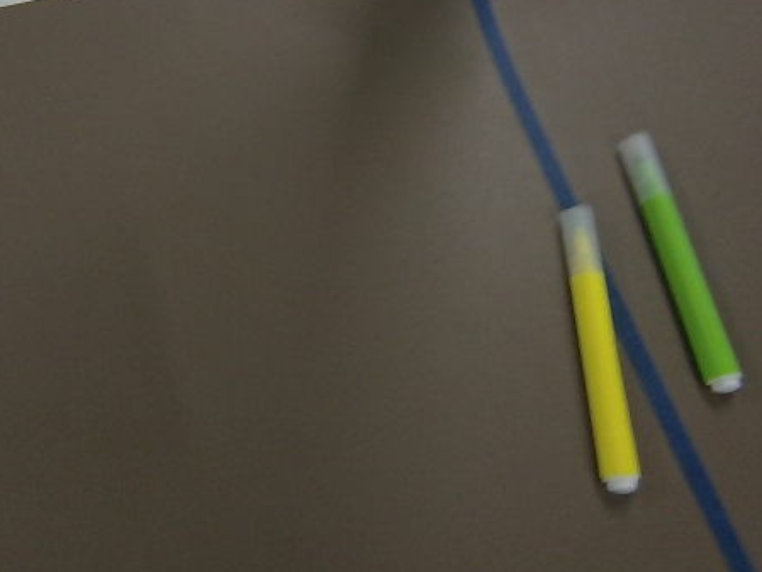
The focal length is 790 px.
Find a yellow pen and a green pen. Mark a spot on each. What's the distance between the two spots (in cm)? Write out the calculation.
Yellow pen: pixel (606, 396), depth ≈ 34.6 cm
Green pen: pixel (720, 369), depth ≈ 35.2 cm
Offset across the image ≈ 5.4 cm
Depth offset = 35.2 - 34.6 = 0.6 cm
Total distance = √(offset across the image² + depth offset²) = √(5.4² + 0.6²) = 5.4 cm
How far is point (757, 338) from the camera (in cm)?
36.7
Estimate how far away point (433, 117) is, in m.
0.419
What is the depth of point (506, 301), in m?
0.371
